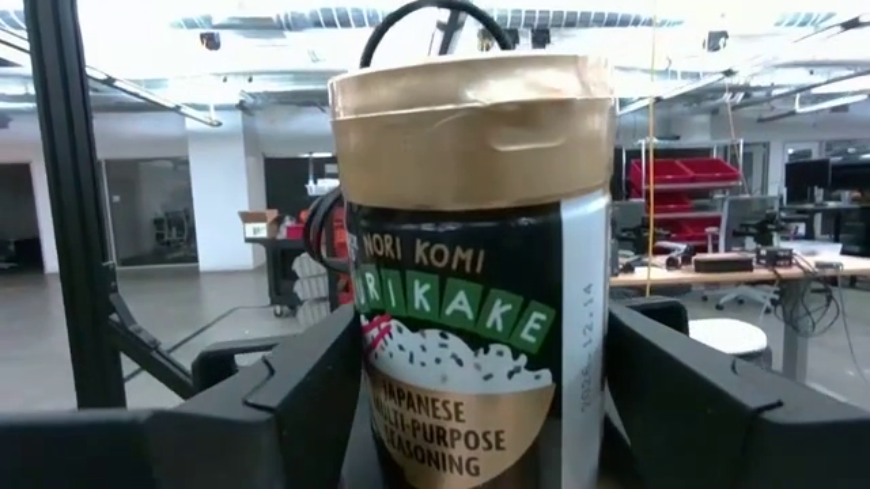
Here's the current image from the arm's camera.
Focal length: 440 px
Q: I'm curious how wide the gold cap is.
A: About 2.3 centimetres.
Q: What's the real length of the gold cap, longest dimension?
A: About 5.1 centimetres.
